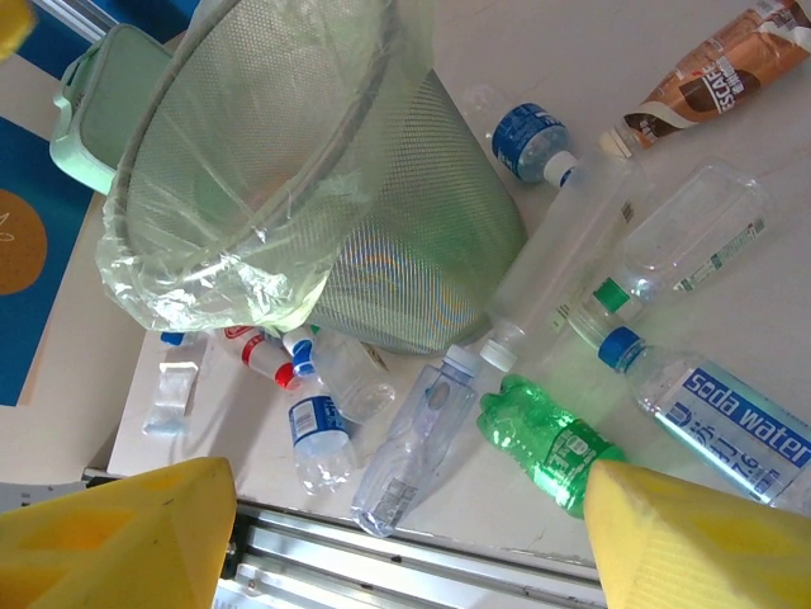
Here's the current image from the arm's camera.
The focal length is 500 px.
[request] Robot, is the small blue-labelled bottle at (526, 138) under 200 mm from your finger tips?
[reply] No.
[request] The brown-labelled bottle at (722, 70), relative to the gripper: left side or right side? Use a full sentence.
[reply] With the gripper as reference, the brown-labelled bottle at (722, 70) sits to the right.
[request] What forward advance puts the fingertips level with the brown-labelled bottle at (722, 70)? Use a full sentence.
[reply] Depth-wise, along the approach, the brown-labelled bottle at (722, 70) lies in front of the fingers by 367 mm.
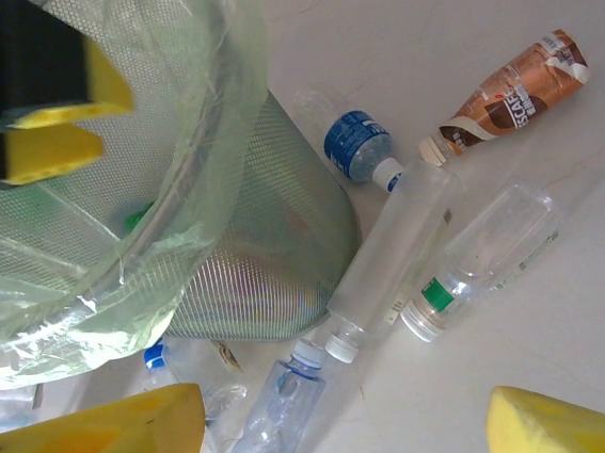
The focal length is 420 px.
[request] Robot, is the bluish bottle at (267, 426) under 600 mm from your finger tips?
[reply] Yes.
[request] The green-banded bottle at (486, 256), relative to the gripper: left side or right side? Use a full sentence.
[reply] With the gripper as reference, the green-banded bottle at (486, 256) sits to the right.
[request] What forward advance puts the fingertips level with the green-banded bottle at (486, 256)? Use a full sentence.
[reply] Depth-wise, along the approach, the green-banded bottle at (486, 256) lies in front of the fingers by 250 mm.
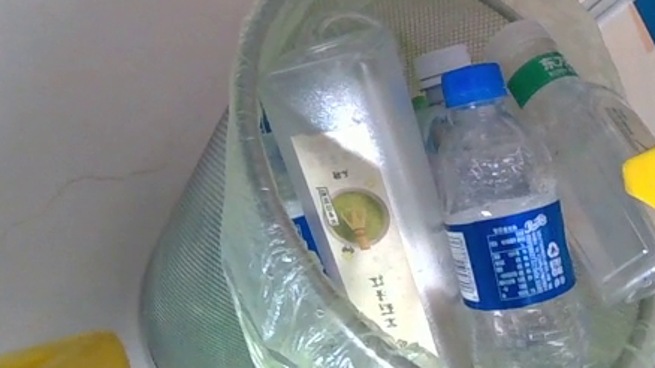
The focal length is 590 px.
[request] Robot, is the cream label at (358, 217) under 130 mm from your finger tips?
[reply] No.
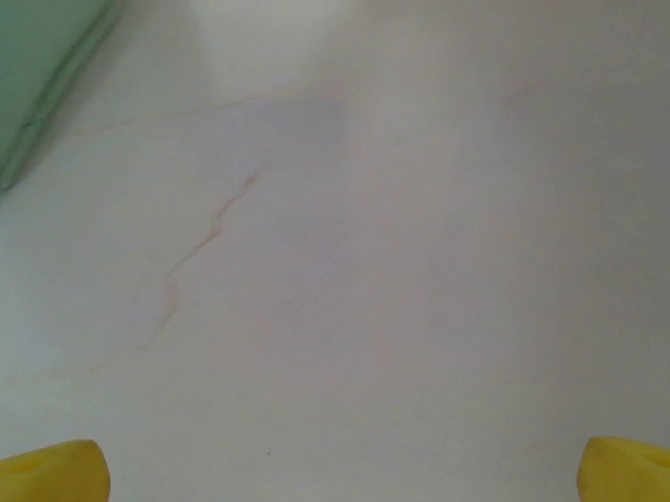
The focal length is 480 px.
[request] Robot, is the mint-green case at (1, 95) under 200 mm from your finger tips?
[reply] No.
